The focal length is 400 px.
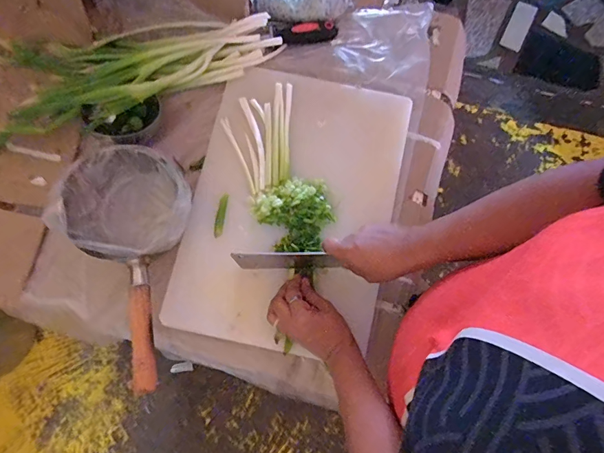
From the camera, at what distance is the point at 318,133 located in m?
0.647

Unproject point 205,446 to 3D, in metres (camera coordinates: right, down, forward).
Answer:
(-0.310, 0.708, 1.268)

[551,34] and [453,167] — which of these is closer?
[453,167]

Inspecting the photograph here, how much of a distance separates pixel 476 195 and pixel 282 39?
105.5cm

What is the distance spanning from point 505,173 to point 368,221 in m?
1.101

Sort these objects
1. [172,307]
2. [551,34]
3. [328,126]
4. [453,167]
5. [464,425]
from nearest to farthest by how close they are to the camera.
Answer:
[464,425]
[172,307]
[328,126]
[453,167]
[551,34]

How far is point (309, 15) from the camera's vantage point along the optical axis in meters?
0.696

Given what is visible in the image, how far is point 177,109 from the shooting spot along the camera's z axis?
0.692 m

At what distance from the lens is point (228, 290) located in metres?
0.600

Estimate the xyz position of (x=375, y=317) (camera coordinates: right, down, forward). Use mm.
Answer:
(112, 139, 599)

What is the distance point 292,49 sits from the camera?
0.693m

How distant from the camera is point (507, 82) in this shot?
1.593 meters

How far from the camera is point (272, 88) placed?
0.655 metres

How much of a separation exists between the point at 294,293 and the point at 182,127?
1.185ft

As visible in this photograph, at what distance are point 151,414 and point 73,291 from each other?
2.916 ft

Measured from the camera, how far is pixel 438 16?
0.709 metres

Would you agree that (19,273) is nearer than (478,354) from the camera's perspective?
No

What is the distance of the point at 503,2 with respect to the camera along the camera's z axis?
1.659 metres

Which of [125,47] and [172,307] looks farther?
[125,47]

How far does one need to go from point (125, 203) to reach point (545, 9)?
181.0cm

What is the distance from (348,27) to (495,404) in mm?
669

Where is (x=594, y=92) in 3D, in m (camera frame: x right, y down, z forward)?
(1.177, -0.538, 1.576)

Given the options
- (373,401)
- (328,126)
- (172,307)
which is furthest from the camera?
(328,126)
